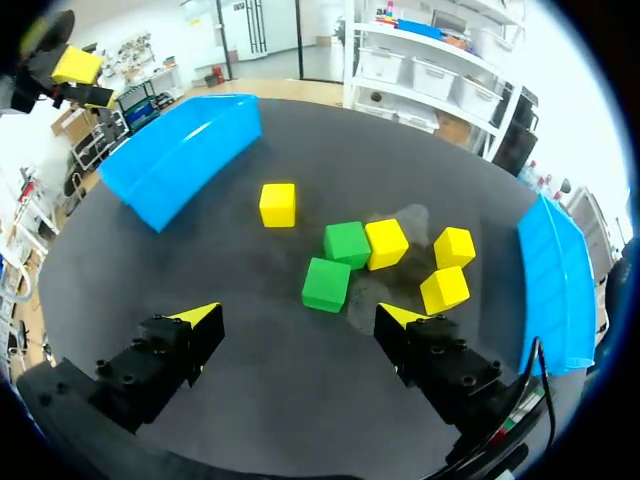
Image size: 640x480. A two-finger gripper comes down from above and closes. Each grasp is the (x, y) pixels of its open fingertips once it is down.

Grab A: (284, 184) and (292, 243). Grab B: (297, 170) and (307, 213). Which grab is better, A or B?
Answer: A

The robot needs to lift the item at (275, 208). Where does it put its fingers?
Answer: [[255, 211], [306, 211]]

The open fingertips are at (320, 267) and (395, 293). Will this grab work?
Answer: No

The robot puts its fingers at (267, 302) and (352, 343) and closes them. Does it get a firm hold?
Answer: No

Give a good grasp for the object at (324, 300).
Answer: [[293, 283], [357, 297]]

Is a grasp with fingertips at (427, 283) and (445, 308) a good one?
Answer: No

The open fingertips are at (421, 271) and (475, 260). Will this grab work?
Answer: No

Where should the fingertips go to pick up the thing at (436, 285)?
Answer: [[404, 305], [468, 286]]

